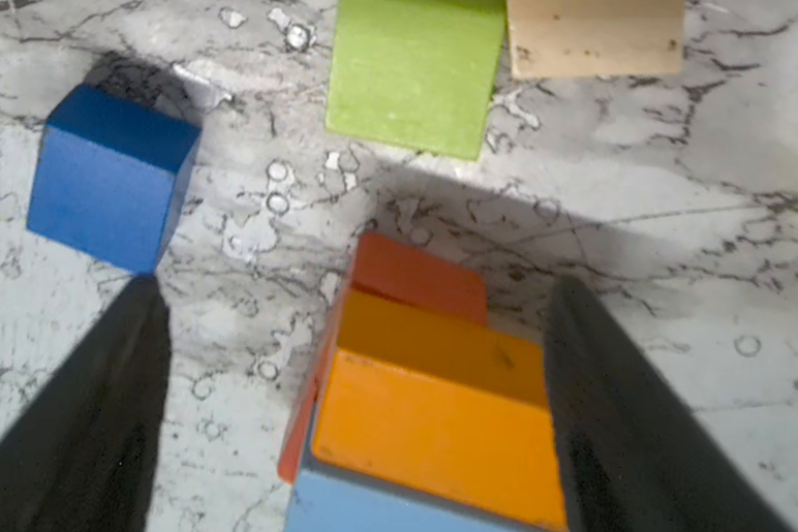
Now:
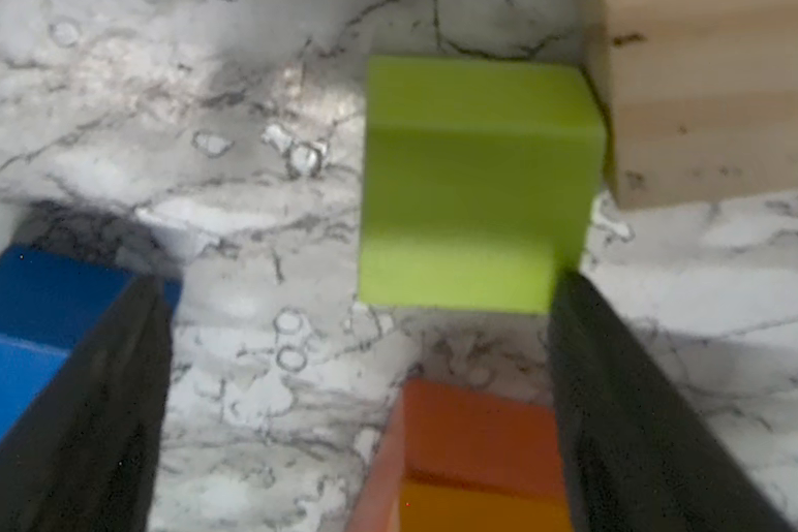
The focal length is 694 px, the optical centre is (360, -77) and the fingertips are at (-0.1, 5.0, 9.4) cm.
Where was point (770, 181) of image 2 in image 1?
[621, 63]
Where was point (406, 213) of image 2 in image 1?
[362, 69]
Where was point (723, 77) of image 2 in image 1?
out of view
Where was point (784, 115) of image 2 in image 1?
[628, 12]
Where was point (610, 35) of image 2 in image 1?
out of view
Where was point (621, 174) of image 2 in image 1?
[513, 48]
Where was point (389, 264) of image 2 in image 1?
[347, 104]
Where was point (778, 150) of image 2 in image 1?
[626, 39]
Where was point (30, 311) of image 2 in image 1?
[87, 131]
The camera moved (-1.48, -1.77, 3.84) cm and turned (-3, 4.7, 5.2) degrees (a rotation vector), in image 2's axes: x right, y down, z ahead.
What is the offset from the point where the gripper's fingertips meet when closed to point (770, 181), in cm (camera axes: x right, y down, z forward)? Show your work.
In image 1: (621, 63)
Lens distortion: small
Corrected for the turn = (621, 63) rotated by (3, -4.7, -5.2) degrees = (566, 2)
Parallax in x = 566 − 770 = -204 px
Pixels from centre = 566 − 360 = 206 px
Depth = (focal length × move right − pixels from centre × move ahead) / parallax = (694 × (-1.48) − 206 × 3.84) / (-204) = (-1027.12 − 791.04) / (-204) = -1818.16 / (-204) = 8.9 cm
Right of the camera ≈ 5.3 cm
Down from the camera ≈ 3.1 cm
Offset = (right, down, depth) − fingertips = (5.3, 3.1, 8.9) − (-0.1, 5.0, 9.4) = (5.4, -1.9, -0.5) cm
Between the fingers? no
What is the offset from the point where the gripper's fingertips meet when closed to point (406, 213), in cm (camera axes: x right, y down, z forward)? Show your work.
In image 1: (362, 69)
Lens distortion: small
Corrected for the turn = (362, 69) rotated by (3, -4.7, -5.2) degrees = (317, 34)
Parallax in y = 34 − 213 = -179 px
Pixels from centre = 34 − (-77) = 111 px
Depth = (focal length × move down − pixels from centre × move ahead) / parallax = (694 × (-1.77) − 111 × 3.84) / (-179) = (-1228.38 − 426.24) / (-179) = -1654.62 / (-179) = 9.2 cm
Right of the camera ≈ 0.6 cm
Down from the camera ≈ 3.6 cm
Offset = (right, down, depth) − fingertips = (0.6, 3.6, 9.2) − (-0.1, 5.0, 9.4) = (0.7, -1.4, -0.2) cm
Between the fingers? maybe
